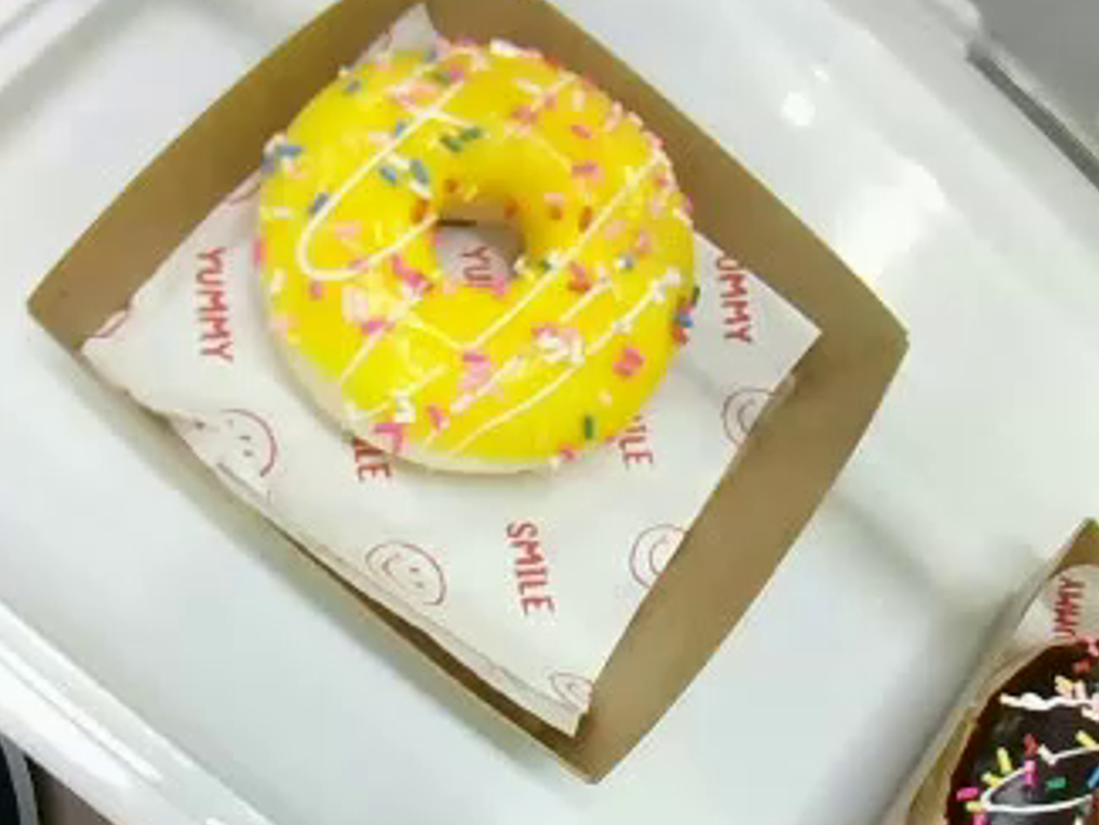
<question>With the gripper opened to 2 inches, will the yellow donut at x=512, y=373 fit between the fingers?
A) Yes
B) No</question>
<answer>B) No</answer>
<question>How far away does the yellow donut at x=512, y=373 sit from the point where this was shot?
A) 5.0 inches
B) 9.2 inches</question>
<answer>B) 9.2 inches</answer>
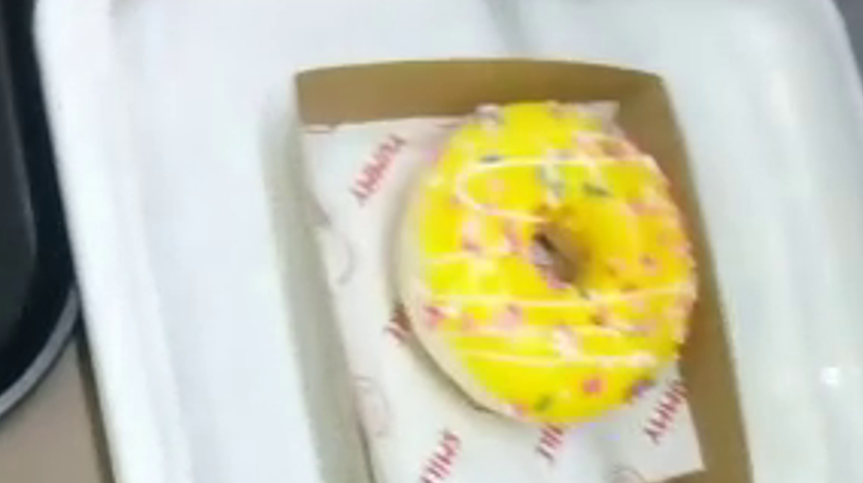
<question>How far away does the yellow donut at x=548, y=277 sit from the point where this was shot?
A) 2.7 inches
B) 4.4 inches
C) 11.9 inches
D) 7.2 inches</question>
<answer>C) 11.9 inches</answer>
